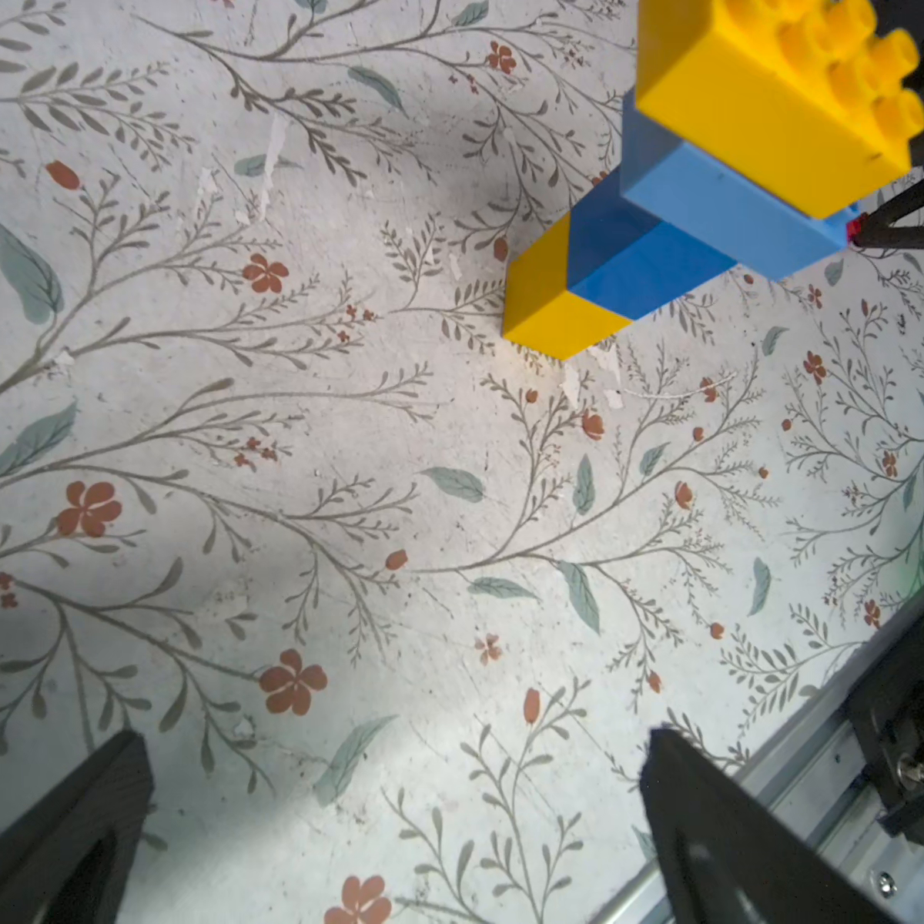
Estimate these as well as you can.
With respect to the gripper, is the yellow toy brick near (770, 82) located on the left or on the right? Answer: Right, no doubt.
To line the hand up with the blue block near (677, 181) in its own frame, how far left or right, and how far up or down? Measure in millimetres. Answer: The in-plane displacement from the gripper axis to the blue block near (677, 181) amounts to 72 mm right and 88 mm up.
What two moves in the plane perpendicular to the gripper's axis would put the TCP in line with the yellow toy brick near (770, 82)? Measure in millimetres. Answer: It's 76 mm right and 105 mm up in the gripper's frame.
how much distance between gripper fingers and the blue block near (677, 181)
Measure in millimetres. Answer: It measures 141 mm.
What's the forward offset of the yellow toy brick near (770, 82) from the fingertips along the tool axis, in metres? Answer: 0.063 m from the fingertips.
